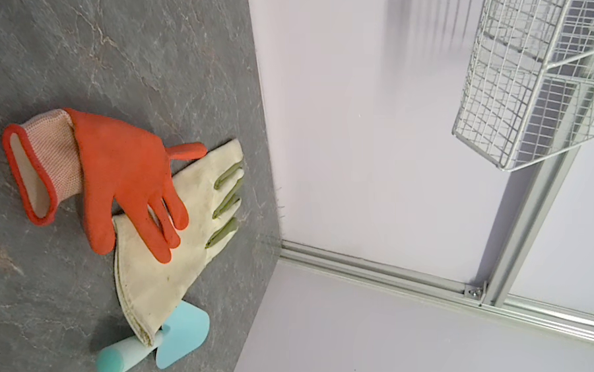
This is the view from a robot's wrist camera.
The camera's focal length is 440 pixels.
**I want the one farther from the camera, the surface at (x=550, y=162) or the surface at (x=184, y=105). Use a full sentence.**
Of the surface at (x=550, y=162) and the surface at (x=184, y=105), the one farther from the camera is the surface at (x=550, y=162).

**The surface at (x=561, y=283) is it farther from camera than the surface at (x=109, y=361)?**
yes

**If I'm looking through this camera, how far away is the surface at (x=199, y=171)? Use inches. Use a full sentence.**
The surface at (x=199, y=171) has a depth from the camera of 18.9 inches.

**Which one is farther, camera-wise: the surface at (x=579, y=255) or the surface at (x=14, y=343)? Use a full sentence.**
Comparing how far the surface at (x=579, y=255) and the surface at (x=14, y=343) are from the camera, the farther is the surface at (x=579, y=255).

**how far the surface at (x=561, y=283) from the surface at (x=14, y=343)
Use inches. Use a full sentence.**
From the surface at (x=561, y=283) to the surface at (x=14, y=343) it is 31.4 inches.

